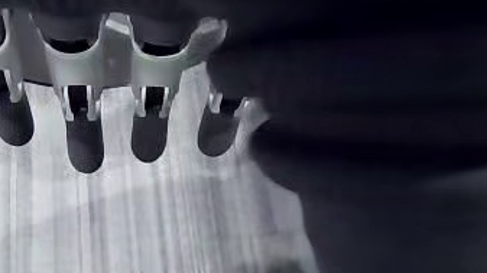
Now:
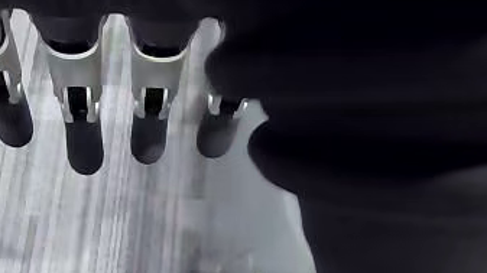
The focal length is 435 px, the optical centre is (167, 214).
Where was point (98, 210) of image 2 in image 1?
[178, 268]
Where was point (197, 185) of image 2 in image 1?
[267, 220]
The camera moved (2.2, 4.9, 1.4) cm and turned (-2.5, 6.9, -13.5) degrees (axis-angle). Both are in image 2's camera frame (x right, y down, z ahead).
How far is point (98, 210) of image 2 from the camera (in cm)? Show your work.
Same point in image 1: (178, 268)
Lens distortion: small
With the camera's turn undone = (178, 268) rotated by (2.5, -6.9, 13.5) degrees = (115, 244)
Disparity in y = 244 - 210 = 34 px
Pixels from centre = 244 - 214 = 30 px
Depth = (focal length * move down - pixels from centre * move ahead) / disparity = (435 * 4.9 - 30 * 1.4) / 34 = (2131.5 - 42) / 34 = 2089.5 / 34 = 61.5 cm
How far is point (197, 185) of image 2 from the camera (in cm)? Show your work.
Same point in image 1: (267, 220)
Lens distortion: small
With the camera's turn undone = (267, 220) rotated by (2.5, -6.9, 13.5) degrees = (212, 218)
Disparity in y = 218 - 185 = 33 px
Pixels from centre = 218 - 214 = 4 px
Depth = (focal length * move down - pixels from centre * move ahead) / disparity = (435 * 4.9 - 4 * 1.4) / 33 = (2131.5 - 5.6) / 33 = 2125.9 / 33 = 64.4 cm
